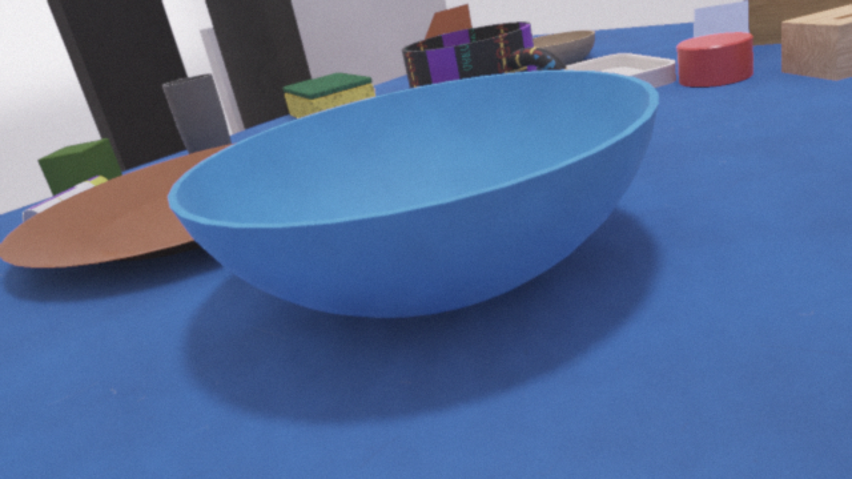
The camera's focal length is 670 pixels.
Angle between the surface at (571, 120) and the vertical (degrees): 26
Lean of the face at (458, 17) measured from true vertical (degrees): 0
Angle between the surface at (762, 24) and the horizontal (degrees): 90
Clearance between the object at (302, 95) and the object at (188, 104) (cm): 8
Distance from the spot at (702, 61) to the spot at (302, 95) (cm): 36
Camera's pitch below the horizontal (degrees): 22
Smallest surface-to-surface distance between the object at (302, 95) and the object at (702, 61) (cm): 29
